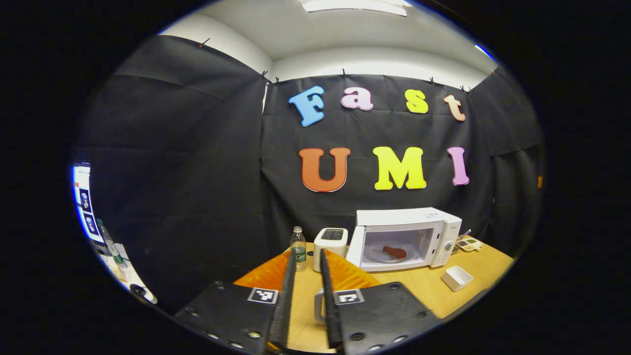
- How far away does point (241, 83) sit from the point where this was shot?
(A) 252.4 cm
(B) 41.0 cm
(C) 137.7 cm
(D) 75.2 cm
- D
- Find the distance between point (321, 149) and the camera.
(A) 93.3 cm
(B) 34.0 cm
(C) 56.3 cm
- A
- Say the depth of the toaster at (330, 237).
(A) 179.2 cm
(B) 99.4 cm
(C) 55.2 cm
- C
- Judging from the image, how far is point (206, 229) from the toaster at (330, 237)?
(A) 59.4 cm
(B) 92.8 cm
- A
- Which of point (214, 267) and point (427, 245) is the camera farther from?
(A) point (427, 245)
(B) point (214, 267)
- B
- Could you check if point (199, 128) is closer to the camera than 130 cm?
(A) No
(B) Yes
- B
